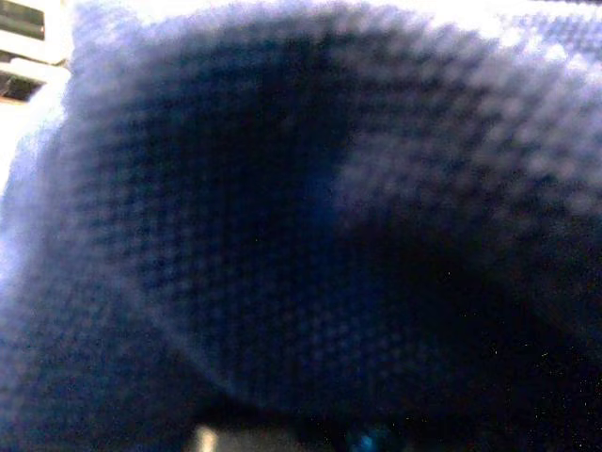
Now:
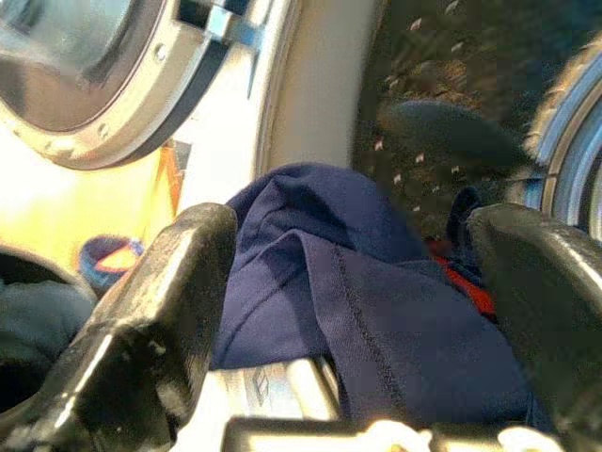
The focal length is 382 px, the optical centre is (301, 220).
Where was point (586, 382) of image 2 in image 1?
on the gripper
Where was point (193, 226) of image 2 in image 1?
moved
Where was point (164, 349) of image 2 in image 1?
on the gripper
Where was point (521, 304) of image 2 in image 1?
on the gripper
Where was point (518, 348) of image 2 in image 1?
on the gripper
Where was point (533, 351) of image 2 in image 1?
on the gripper
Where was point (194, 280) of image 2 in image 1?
on the gripper
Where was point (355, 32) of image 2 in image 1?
out of view
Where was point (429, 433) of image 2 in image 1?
on the gripper
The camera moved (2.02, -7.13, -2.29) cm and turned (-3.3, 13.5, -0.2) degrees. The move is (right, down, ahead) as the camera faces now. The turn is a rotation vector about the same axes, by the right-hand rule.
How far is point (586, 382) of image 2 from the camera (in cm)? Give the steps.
Same point in image 1: it moves with the camera, so can't triangulate
Depth by eye: about 6.3 cm
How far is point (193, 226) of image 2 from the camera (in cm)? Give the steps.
Same point in image 1: it moved, so can't triangulate
Depth by eye: about 7.4 cm
